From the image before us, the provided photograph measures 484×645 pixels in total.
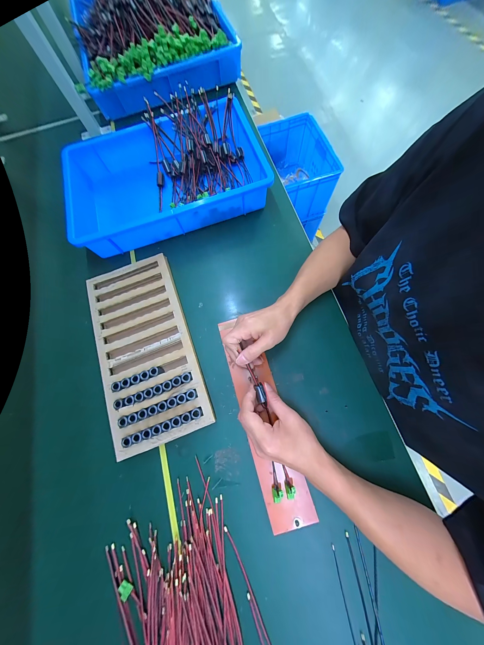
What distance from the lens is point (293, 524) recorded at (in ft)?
1.007

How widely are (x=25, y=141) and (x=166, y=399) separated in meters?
0.805

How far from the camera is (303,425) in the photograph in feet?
0.978

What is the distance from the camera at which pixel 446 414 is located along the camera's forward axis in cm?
22.2

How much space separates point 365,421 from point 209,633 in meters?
0.369

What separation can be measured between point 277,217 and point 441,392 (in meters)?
0.427

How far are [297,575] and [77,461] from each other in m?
0.399

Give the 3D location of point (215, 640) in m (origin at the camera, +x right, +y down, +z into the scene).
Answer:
(-0.036, 0.433, 0.279)

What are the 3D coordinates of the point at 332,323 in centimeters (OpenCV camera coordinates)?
(17.7, 0.2, 40.4)

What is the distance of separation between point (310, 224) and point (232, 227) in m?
0.754

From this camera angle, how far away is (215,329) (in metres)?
0.420

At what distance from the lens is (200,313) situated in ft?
1.399

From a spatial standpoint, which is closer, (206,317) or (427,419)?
(427,419)

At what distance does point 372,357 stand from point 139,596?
50.4 centimetres

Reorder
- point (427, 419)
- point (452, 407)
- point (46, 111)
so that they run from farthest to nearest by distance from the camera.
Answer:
point (46, 111) > point (427, 419) > point (452, 407)

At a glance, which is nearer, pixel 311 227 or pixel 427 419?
pixel 427 419

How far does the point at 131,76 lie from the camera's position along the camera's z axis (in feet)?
1.613

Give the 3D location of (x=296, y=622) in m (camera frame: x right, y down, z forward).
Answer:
(0.076, 0.421, 0.288)

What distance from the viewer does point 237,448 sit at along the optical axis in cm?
35.2

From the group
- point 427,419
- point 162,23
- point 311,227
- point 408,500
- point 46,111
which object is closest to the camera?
point 427,419

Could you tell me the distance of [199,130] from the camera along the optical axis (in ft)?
1.560

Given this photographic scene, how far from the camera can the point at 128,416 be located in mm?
350
